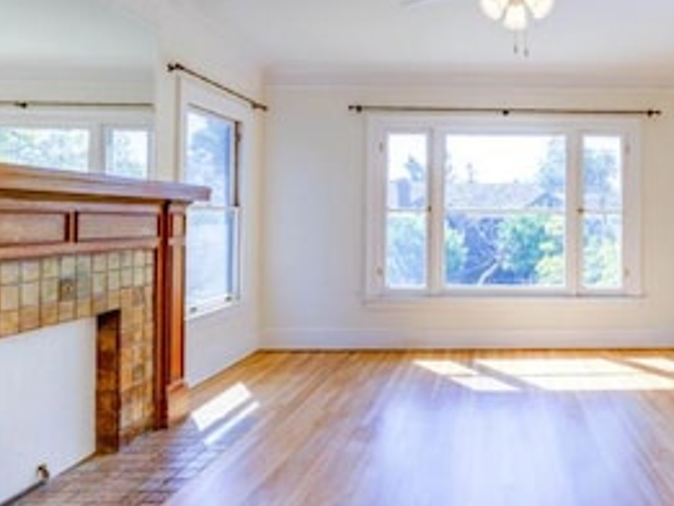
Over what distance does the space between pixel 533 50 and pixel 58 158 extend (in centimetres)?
336

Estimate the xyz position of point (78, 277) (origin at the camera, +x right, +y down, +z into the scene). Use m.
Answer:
(-1.09, 0.10, 3.51)

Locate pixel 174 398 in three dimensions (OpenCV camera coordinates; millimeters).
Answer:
(-840, 808, 4265)

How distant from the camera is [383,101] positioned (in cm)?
600

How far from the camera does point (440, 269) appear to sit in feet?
19.8

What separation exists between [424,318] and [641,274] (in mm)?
1966

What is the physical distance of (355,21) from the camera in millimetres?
4641

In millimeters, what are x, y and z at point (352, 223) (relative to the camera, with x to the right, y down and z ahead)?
(190, -269, 6124)

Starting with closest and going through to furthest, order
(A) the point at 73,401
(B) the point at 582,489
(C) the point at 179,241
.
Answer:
(B) the point at 582,489 < (A) the point at 73,401 < (C) the point at 179,241

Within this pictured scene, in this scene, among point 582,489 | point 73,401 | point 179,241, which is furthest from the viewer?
point 179,241

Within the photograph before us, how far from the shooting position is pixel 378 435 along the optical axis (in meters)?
3.77

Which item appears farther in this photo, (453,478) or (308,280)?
(308,280)

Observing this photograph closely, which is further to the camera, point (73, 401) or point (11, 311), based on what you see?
point (73, 401)

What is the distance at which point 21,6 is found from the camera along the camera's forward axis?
10.8 feet

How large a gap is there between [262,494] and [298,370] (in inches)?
93.4

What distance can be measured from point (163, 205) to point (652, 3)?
3097mm

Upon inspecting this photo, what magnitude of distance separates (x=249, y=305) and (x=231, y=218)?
32.0 inches

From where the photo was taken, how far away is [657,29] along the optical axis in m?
4.24

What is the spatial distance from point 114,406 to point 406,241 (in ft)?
9.67

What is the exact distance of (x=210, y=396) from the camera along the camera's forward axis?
15.8 ft

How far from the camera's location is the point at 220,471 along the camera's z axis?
135 inches

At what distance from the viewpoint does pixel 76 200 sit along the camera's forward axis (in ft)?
11.2
